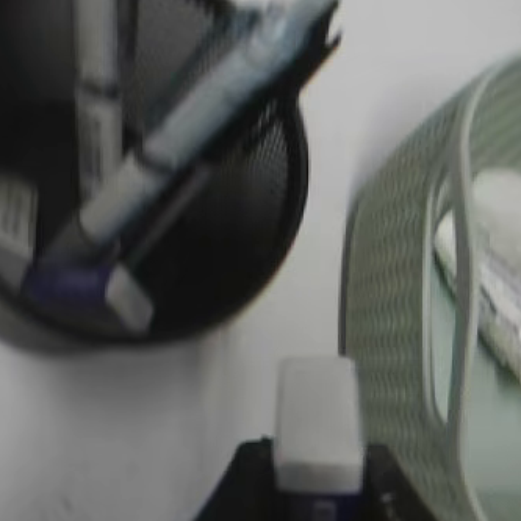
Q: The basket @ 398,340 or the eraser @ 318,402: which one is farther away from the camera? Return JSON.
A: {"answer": "basket"}
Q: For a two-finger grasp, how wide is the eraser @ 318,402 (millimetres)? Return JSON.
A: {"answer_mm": 12}
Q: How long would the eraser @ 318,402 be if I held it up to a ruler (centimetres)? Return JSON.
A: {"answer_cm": 2.0}
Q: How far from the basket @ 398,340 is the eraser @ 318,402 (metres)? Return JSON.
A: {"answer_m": 0.122}
